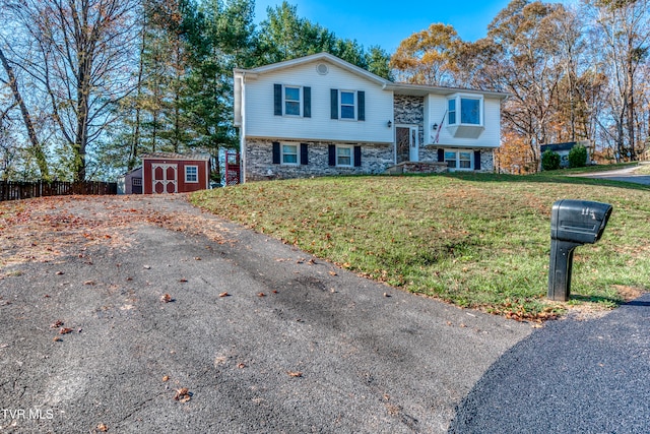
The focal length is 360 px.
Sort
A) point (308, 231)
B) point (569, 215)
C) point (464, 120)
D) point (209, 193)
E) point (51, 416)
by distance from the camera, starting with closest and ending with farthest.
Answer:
point (51, 416), point (569, 215), point (308, 231), point (209, 193), point (464, 120)

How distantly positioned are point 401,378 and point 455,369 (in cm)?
48

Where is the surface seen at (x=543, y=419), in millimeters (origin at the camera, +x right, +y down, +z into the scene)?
(1352, 1248, 2215)

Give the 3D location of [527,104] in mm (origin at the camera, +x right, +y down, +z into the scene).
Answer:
(18344, -10206, 32469)

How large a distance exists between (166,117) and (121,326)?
25.7 metres

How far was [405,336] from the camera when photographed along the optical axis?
3393 mm

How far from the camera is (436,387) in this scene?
2596 mm

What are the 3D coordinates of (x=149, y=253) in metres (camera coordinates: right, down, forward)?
(-2.74, 0.57, 5.61)

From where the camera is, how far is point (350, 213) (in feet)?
27.1

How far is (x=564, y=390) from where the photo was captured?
8.14 ft

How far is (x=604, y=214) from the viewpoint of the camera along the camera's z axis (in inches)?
149

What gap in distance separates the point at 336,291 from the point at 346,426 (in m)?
2.39

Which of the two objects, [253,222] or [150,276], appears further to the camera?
[253,222]

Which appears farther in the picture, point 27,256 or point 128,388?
point 27,256

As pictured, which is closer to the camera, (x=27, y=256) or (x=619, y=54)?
(x=27, y=256)

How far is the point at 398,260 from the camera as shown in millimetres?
5680

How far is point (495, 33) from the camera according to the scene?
32031 mm

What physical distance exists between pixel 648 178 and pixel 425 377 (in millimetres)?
20541

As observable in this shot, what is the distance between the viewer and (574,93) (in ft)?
104

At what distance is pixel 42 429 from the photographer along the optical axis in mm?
2104

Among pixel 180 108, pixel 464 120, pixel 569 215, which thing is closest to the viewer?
pixel 569 215

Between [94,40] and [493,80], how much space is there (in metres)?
30.1

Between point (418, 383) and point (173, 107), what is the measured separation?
26.8m
